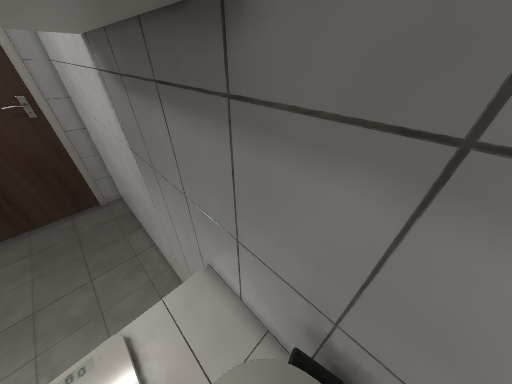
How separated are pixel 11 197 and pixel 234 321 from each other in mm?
2268

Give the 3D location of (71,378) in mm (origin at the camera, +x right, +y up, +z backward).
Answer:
(-362, -365, -359)

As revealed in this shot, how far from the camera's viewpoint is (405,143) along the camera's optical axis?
115 millimetres

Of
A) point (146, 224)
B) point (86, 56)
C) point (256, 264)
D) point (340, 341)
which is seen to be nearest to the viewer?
point (340, 341)

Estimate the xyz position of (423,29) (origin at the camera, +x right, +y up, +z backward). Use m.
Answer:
(0.084, 0.081, -0.091)

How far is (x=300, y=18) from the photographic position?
0.127 metres

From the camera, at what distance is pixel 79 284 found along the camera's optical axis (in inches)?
51.74

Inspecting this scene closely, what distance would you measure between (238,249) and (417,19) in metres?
0.365

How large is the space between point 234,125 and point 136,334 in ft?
1.749

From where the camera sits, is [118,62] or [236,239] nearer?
[236,239]

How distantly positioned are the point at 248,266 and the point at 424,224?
30.5cm

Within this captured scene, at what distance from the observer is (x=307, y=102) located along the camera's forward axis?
0.147 m

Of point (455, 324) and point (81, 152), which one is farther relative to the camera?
point (81, 152)

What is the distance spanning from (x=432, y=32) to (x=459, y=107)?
0.039 meters

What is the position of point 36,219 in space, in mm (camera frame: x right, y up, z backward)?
(-2028, -254, -1693)

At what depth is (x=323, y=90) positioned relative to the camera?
135 mm

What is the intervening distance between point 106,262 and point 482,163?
1.974 metres

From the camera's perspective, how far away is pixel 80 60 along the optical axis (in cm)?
66.9

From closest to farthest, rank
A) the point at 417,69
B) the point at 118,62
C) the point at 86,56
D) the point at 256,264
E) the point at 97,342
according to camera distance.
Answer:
the point at 417,69, the point at 256,264, the point at 118,62, the point at 86,56, the point at 97,342

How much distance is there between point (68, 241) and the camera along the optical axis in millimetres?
1615

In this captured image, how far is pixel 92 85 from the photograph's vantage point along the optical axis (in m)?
0.703

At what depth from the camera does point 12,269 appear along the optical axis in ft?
4.582

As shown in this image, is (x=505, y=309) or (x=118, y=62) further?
(x=118, y=62)
